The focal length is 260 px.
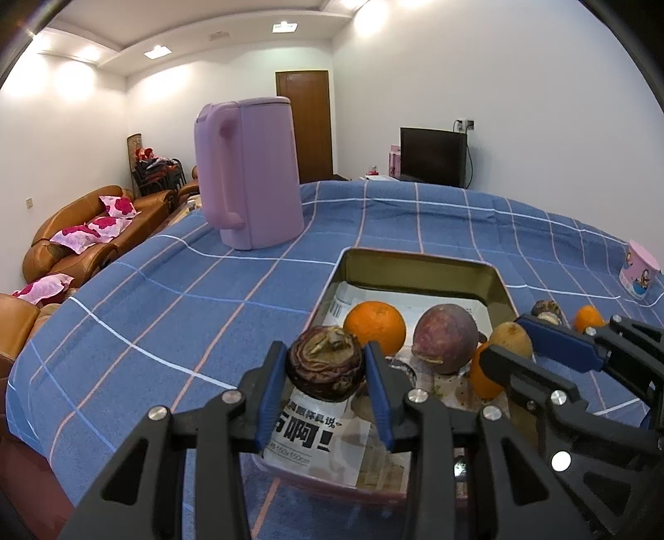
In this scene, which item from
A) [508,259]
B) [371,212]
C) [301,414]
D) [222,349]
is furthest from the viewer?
[371,212]

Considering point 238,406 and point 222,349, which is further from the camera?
point 222,349

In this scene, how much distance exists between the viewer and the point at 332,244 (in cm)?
34.7

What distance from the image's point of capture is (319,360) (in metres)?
0.11

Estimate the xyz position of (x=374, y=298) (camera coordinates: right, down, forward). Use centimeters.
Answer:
(4.8, 1.3, 24.2)

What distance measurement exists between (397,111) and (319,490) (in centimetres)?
271.5

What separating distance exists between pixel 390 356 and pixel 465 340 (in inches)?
2.20

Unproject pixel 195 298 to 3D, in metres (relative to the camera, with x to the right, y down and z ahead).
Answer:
(-0.142, 0.016, 0.253)

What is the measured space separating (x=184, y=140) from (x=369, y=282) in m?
4.33

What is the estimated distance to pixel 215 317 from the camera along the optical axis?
225 millimetres

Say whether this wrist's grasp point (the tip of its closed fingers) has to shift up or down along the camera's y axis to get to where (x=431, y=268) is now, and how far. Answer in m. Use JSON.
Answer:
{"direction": "up", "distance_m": 0.049}

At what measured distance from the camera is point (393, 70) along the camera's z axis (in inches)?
69.88

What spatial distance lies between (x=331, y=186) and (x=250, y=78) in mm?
4119

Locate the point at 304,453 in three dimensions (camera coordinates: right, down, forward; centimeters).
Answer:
(-1.1, 9.6, 12.0)

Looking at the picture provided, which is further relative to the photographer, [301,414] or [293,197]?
[293,197]

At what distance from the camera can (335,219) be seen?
1.365 feet

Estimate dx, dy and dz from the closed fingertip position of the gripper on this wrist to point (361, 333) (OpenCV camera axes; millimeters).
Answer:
(25, -2, 35)

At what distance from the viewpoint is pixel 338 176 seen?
4.14m

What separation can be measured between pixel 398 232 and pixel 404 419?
332 mm

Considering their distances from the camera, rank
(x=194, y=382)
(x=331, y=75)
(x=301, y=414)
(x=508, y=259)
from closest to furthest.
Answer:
(x=301, y=414) → (x=194, y=382) → (x=508, y=259) → (x=331, y=75)

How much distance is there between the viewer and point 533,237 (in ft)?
1.06

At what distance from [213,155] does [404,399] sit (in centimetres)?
28.3

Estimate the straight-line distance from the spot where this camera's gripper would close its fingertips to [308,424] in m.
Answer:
0.05

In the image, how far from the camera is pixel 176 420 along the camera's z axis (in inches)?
2.57

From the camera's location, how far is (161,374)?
0.17 metres

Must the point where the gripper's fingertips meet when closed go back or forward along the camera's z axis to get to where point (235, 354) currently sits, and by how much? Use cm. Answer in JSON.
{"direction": "forward", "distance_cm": 5.6}

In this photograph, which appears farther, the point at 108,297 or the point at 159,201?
the point at 159,201
